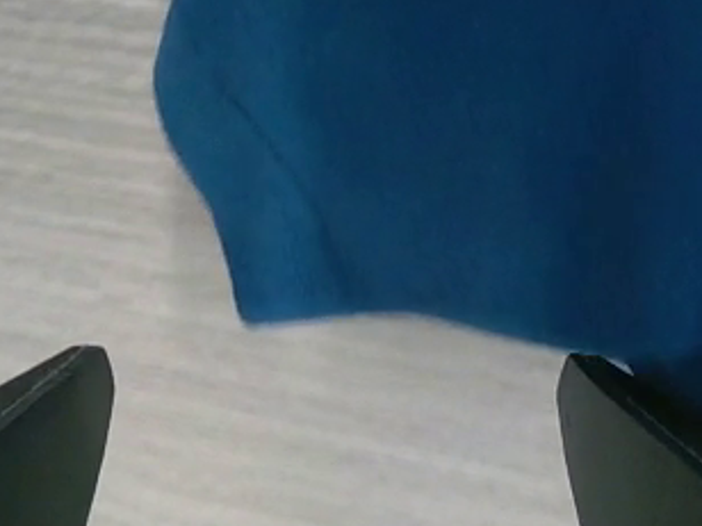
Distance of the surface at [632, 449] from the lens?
About 11.4 centimeters
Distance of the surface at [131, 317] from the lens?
About 19.2 centimeters
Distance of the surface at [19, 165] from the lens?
About 18.1 centimeters
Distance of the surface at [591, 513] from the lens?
About 13.3 centimeters
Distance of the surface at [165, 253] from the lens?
About 18.1 centimeters
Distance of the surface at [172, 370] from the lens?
About 19.5 centimeters
